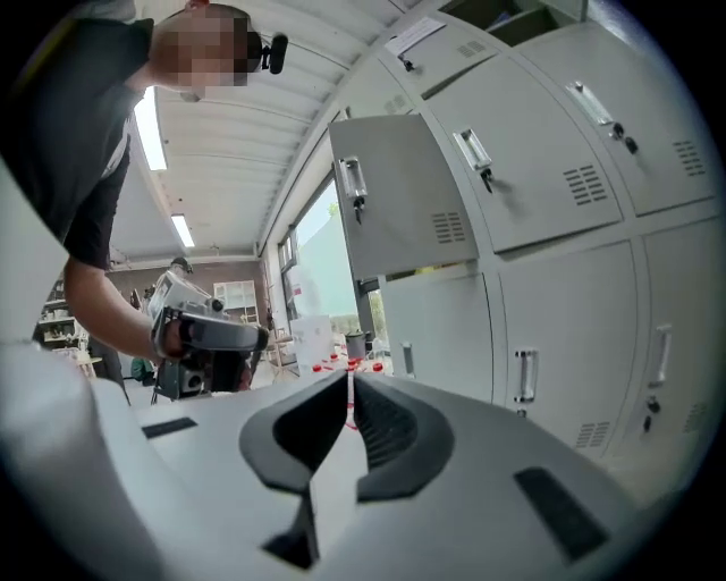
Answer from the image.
Find the real distance, not the image one, between the spot at pixel (273, 219) and the spot at pixel (516, 313). [cm] Reply in plain English. -> 366.2 centimetres or so.
Find the real distance, not the image one, between the spot at pixel (477, 354) and the spot at pixel (224, 186). [cm] Reply in plain English. -> 328.1 centimetres or so.
Find the real distance, not the image one, between the spot at pixel (371, 243) and the spot at pixel (397, 337). [cm] Reply in plain English. -> 30.8 centimetres or so.
Which is more close to camera, the spot at pixel (397, 337) or the spot at pixel (273, 219)? Reply in plain English. -> It looks like the spot at pixel (397, 337) is nearer.
Which of these is closer to the viewer: the spot at pixel (516, 313) or the spot at pixel (477, 354)? Reply in plain English. -> The spot at pixel (516, 313) sits closer.
Give the depth of the spot at pixel (371, 243) relative to the camera. [cm] Reply in plain English. -> 31.4 centimetres, roughly.
Please verify whether the lens is less than 84 centimetres from the spot at pixel (224, 186). Write 1 for yes and 0 for no. -> 0
Looking at this photo, what's the depth of the spot at pixel (421, 353) in cm? Reply in plain English. -> Close to 43.4 centimetres.
